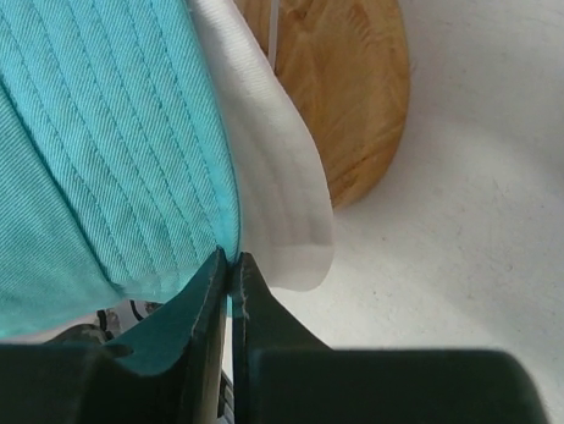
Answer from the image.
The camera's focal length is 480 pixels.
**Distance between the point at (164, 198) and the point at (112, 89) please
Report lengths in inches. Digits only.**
1.5

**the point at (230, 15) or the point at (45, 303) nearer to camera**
point at (230, 15)

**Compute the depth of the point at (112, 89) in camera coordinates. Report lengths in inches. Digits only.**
5.8

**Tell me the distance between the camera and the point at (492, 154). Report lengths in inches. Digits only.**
7.3

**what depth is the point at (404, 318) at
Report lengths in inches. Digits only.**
9.7

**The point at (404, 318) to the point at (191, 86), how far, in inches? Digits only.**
6.5

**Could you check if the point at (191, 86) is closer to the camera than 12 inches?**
Yes

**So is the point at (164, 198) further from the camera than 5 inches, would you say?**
Yes

